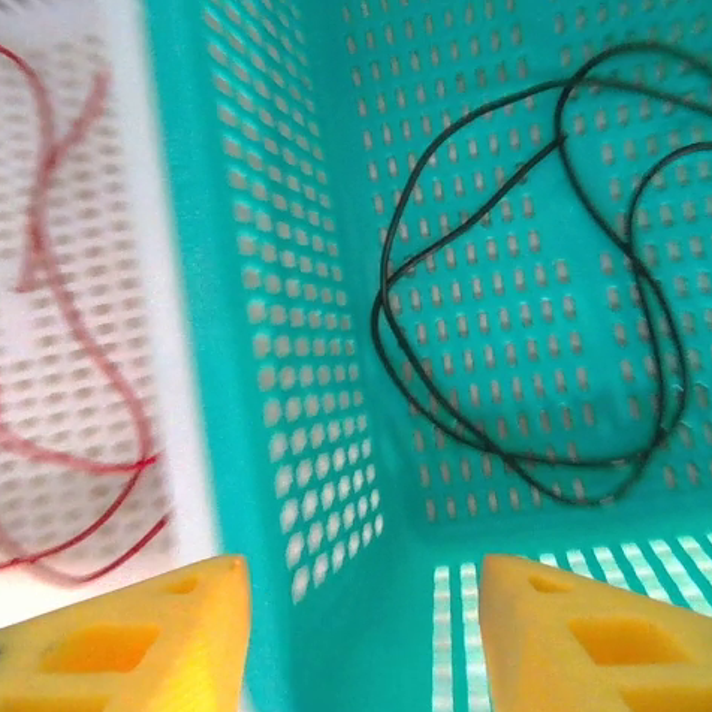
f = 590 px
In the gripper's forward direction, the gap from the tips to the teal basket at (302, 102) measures 7.9 in.
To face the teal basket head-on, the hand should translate 0.9 in to the left and 2.5 in up.
